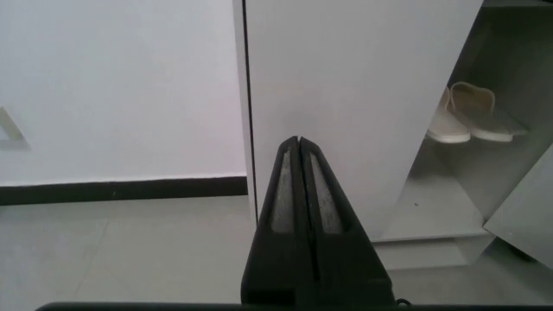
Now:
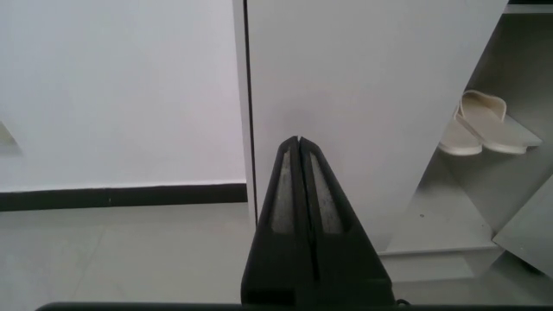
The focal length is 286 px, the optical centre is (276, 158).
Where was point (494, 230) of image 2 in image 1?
[485, 217]
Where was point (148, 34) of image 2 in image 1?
[150, 31]
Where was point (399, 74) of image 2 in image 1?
[387, 64]
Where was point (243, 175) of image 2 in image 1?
[243, 169]
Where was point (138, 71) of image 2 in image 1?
[141, 67]
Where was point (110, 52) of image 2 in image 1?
[114, 48]
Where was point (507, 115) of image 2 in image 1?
[496, 105]
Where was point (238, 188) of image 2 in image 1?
[239, 181]
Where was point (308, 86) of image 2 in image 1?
[303, 76]
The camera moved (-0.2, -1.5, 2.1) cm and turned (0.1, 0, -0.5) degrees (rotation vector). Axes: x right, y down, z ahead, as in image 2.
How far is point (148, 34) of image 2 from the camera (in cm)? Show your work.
In image 1: (150, 31)
Lens distortion: small
With the camera's turn undone = (150, 31) rotated by (-0.1, 0, 0.5) degrees = (151, 31)
Parallax in x = 151 − 148 = 3 px, too small to triangulate
Depth ≈ 48.1 cm
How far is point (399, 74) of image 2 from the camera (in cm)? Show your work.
In image 1: (387, 64)
Lens distortion: small
With the camera's turn undone = (387, 64) rotated by (-0.1, 0, 0.5) degrees = (388, 66)
Parallax in x = 388 − 399 = -11 px
Pixels from centre = 388 − 276 = 112 px
Depth = (focal length × move right − pixels from centre × move ahead) ÷ parallax = (286 × (-0.2) − 112 × 2.1) ÷ (-11) = (-57.2 − 235.2) ÷ (-11) = -292.4 ÷ (-11) = 26.6 cm
